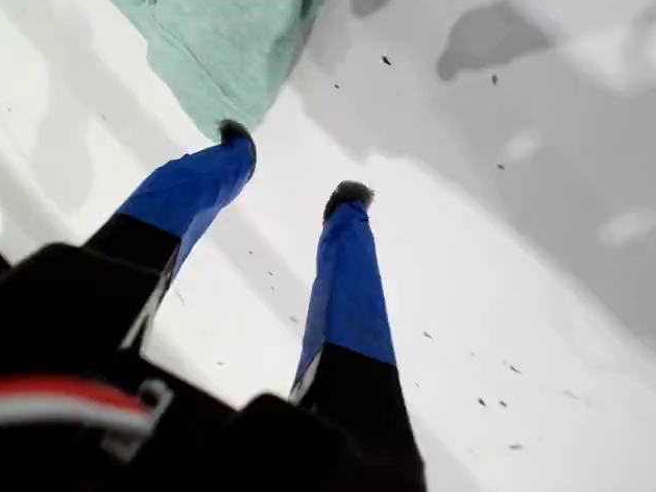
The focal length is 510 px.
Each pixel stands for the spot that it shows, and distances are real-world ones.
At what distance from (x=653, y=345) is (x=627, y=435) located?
0.053 meters

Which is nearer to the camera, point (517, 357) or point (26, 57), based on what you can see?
point (517, 357)

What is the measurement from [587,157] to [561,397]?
11.4 cm

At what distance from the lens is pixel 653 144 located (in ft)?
0.515

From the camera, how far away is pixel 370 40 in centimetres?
19.1

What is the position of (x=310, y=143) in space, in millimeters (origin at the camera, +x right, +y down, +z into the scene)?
(-8, -47, 232)

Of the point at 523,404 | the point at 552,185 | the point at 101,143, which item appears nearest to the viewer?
the point at 552,185

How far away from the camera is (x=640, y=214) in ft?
0.555

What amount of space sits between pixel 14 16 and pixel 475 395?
13.95 inches

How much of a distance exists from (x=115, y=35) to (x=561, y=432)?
29.8 cm

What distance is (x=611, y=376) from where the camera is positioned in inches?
8.21

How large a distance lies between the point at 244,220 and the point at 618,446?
0.210m

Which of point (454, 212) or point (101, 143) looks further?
point (101, 143)

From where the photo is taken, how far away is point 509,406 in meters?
0.246

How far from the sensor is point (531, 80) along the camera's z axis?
167mm

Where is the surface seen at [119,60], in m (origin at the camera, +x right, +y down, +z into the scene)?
(-0.115, -0.102, 0.283)

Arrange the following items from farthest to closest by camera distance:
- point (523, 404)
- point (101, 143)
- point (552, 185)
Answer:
point (101, 143) → point (523, 404) → point (552, 185)

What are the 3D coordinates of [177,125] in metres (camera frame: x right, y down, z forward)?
(-0.083, -0.067, 0.285)

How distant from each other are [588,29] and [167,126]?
218 millimetres

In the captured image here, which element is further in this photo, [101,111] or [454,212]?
[101,111]

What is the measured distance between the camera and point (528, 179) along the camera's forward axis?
184mm

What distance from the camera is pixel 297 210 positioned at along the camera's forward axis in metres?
0.257

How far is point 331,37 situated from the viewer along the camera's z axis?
7.87 inches
